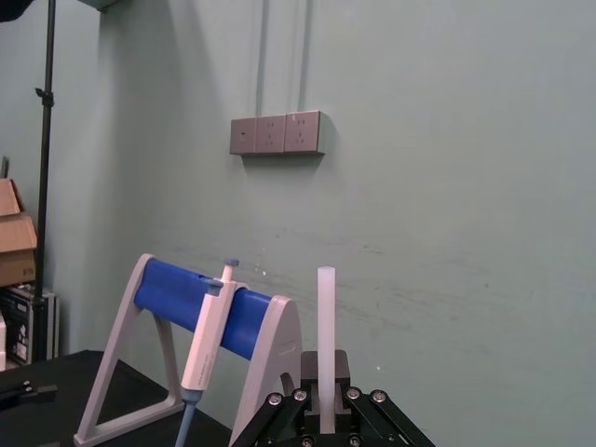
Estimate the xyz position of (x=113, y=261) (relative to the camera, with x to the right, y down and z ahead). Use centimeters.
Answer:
(-67.7, 11.4, 131.0)

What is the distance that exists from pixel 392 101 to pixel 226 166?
465 mm

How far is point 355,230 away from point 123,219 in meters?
0.89

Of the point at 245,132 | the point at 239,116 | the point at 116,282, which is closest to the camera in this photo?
the point at 245,132

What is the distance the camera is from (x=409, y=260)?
2.278 ft

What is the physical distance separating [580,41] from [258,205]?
2.221 feet

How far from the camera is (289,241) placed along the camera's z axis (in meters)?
0.86

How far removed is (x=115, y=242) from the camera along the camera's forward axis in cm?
129.7

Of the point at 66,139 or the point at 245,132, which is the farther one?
the point at 66,139

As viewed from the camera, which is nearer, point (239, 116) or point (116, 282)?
point (239, 116)

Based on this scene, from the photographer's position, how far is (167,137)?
1126mm

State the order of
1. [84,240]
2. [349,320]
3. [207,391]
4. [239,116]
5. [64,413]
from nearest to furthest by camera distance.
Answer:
1. [64,413]
2. [349,320]
3. [239,116]
4. [207,391]
5. [84,240]

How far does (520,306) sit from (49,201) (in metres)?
1.82

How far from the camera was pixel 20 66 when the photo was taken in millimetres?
1817

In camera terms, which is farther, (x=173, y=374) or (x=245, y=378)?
(x=245, y=378)

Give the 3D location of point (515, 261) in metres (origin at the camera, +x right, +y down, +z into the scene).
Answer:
(0.349, 0.052, 0.595)

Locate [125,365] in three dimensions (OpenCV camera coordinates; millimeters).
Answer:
(-368, 284, 760)

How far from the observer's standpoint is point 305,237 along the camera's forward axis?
829mm

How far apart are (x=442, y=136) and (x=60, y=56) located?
1.66m

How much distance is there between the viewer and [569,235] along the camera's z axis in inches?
21.80

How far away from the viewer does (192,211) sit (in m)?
1.05

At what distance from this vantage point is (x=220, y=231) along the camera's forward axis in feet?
3.24

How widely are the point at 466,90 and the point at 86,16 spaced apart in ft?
4.92
